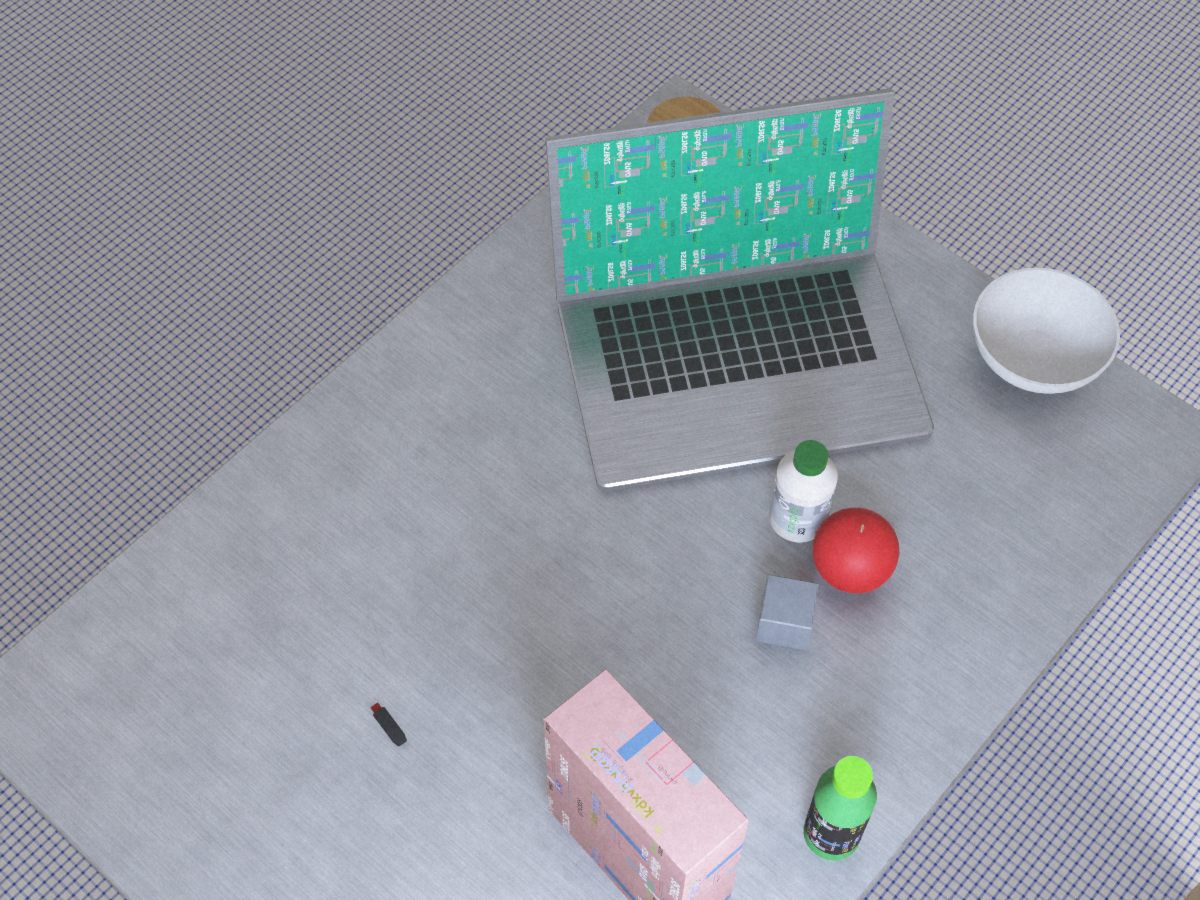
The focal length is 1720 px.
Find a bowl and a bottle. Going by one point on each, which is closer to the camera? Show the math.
Bowl: at (1045, 330), depth ~ 172.0 cm
Bottle: at (840, 809), depth ~ 135.3 cm
Comparison: 135.3 < 172.0
Closer to the camera: bottle
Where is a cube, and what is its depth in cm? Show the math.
Location: (787, 612)
Edges: (781, 645), (793, 579)
Span in the image = sqrt((793 - 781)**2 + (645 - 579)**2) = 67 px
Real span ~ 6.0 cm
Depth = focal length * real span / span in the image = 1720 * 6.0 / 67 = 154.0 cm
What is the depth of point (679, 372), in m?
1.680
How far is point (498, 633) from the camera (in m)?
1.548
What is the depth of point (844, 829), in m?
1.375
